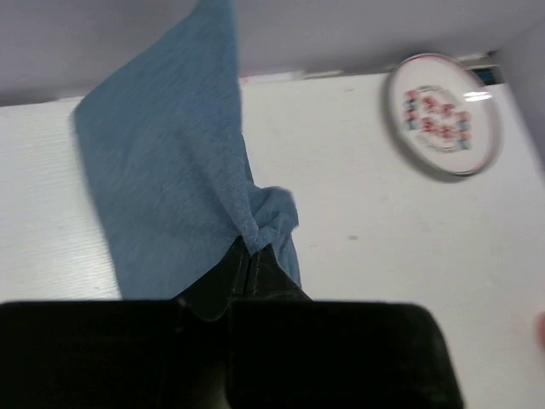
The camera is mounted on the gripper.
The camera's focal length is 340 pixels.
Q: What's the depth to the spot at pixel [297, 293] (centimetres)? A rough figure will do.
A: Roughly 9 cm.
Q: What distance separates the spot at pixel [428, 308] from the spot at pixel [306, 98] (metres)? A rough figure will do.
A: Roughly 0.30 m.
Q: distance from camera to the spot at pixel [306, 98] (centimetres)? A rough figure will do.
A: Roughly 42 cm.
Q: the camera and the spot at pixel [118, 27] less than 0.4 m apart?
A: Yes.
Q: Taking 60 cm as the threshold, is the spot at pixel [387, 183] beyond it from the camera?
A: No.
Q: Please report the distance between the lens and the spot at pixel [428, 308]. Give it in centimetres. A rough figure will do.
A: Roughly 40 cm.
